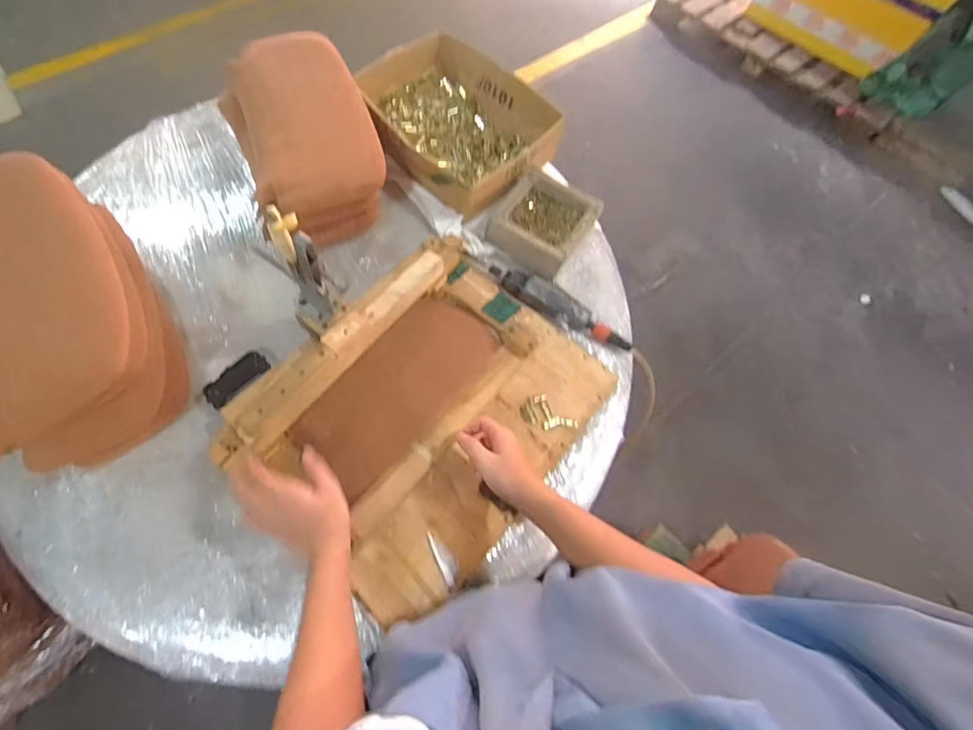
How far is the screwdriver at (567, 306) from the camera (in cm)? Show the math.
Edge pixels: (496, 264), (623, 351)
Actual size parallel to the image plane ≈ 28.3 cm
Apparent size = √((623 − 496)² + (351 − 264)²) = 154 px
Focal length ≈ 490 px
Distance from the camera = focal length × actual size ÷ apparent size = 490 × 28.3 ÷ 154 = 90.0 cm
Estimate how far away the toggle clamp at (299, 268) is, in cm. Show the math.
Edge pixels: (259, 208), (332, 326)
Actual size parallel to the image plane ≈ 19.5 cm
Apparent size = √((332 − 259)² + (326 − 208)²) = 139 px
Distance from the camera = focal length × actual size ÷ apparent size = 490 × 19.5 ÷ 139 = 68.7 cm
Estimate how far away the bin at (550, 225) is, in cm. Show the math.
Edge pixels: (574, 187), (516, 263)
Actual size parallel to the image plane ≈ 18.5 cm
Apparent size = √((574 − 516)² + (263 − 187)²) = 96 px
Distance from the camera = focal length × actual size ÷ apparent size = 490 × 18.5 ÷ 96 = 94.4 cm
